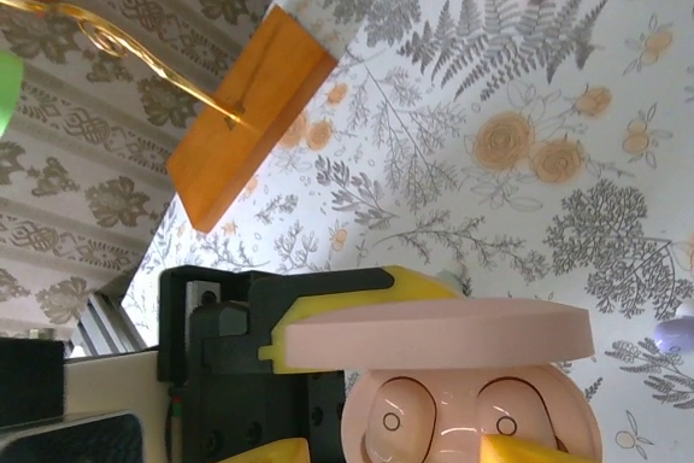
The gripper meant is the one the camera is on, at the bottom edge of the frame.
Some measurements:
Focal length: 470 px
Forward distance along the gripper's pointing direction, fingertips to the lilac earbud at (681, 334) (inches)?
4.4 in
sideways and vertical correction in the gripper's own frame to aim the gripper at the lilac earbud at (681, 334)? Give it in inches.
5.2 in to the right; 1.6 in down
